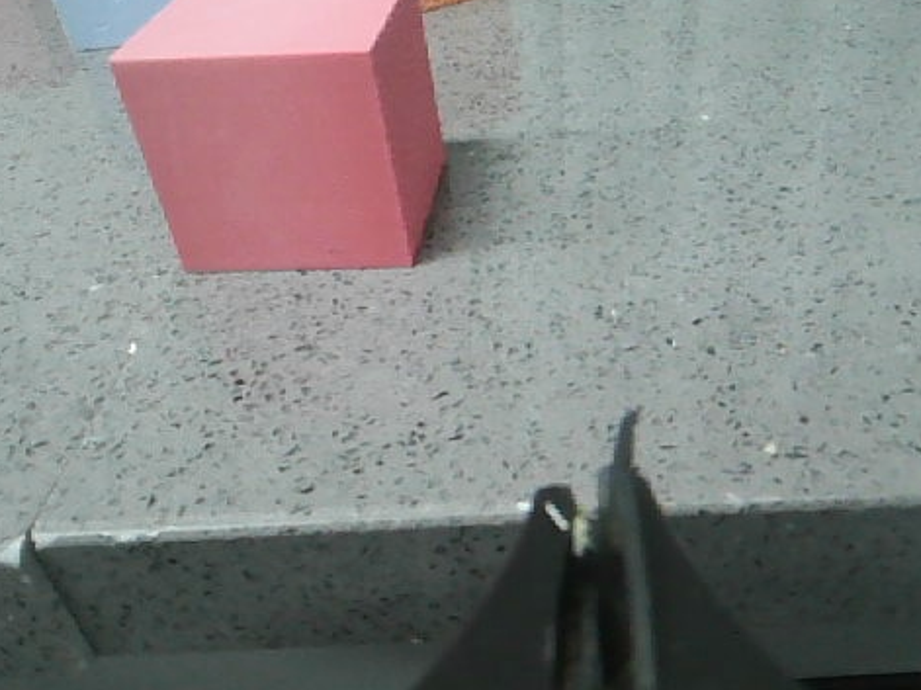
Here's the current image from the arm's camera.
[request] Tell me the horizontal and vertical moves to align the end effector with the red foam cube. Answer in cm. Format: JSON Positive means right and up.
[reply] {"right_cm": -7.3, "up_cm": 3.0}
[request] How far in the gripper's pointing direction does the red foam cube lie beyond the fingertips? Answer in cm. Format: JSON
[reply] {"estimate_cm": 13.2}
